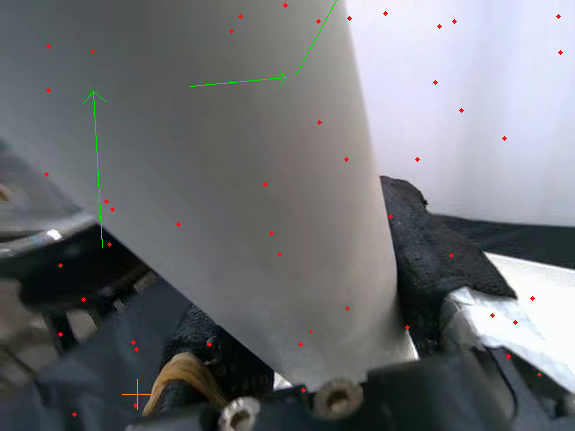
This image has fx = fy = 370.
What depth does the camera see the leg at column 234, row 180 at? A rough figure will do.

49 mm

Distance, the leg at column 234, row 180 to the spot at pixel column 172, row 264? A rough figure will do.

22 mm

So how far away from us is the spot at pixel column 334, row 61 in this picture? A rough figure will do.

51 mm

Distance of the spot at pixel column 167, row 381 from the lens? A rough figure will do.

64 mm

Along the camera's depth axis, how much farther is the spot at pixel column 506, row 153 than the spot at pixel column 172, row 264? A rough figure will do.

445 mm

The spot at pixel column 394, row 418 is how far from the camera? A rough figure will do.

53 mm

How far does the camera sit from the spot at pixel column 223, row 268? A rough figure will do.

61 mm

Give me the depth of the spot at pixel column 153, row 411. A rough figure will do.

66 mm

